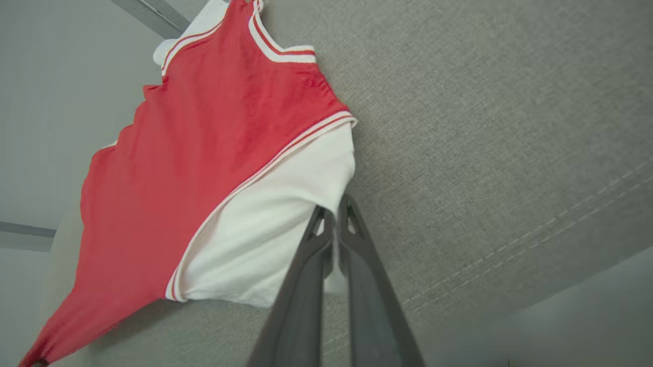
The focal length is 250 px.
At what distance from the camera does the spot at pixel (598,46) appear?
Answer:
11.1 cm.
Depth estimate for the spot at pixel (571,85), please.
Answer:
11.5 cm.
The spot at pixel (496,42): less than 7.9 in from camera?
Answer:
Yep.
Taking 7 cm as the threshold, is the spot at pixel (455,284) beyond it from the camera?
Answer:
Yep.
